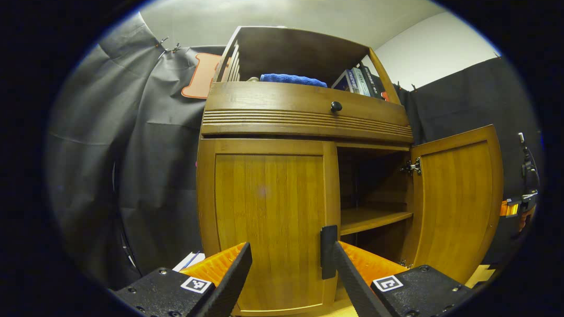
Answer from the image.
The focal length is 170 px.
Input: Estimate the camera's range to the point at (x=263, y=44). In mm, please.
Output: 536 mm
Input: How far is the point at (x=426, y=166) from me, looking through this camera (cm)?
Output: 32.9 cm
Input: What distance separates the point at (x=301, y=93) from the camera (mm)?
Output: 345 mm
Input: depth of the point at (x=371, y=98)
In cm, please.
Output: 38.2 cm
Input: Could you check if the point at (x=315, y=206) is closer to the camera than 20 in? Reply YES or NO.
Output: YES
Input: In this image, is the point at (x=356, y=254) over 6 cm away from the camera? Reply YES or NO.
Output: YES
